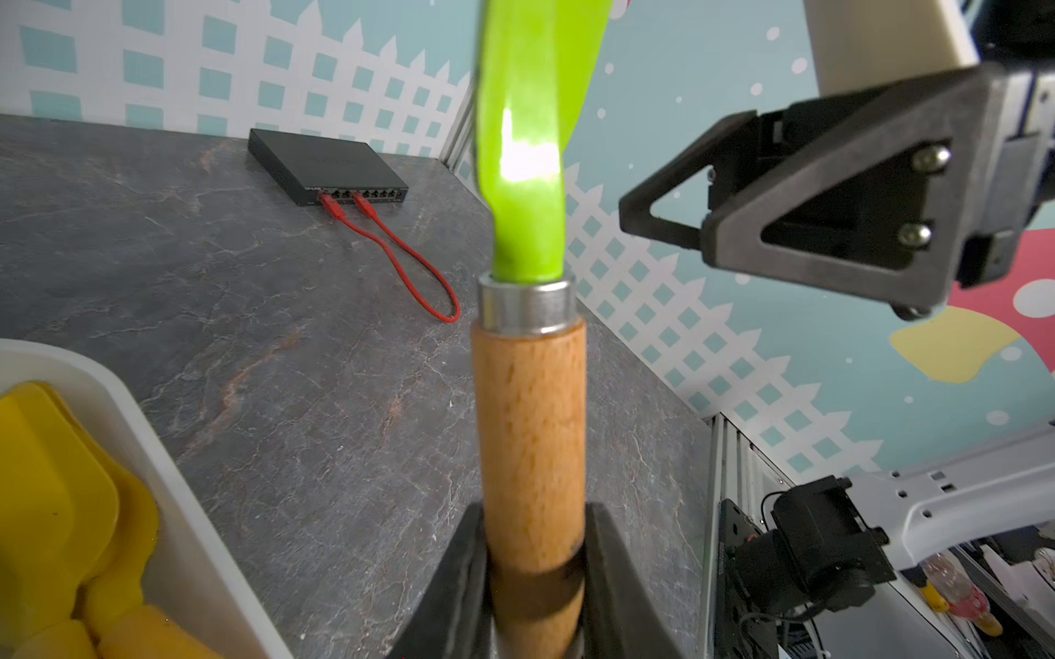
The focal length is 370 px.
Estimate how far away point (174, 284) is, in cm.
28.2
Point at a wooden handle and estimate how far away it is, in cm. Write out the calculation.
Pixel: (533, 577)
Edges: (483, 492), (584, 489)
Size in pixels = √((584 - 483)² + (492 - 489)²) = 101 px
Physical size ≈ 1.6 cm
Distance = focal length × physical size / size in pixels = 370 × 1.6 / 101 = 5.9 cm
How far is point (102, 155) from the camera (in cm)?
32.1
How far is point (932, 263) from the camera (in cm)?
11.1
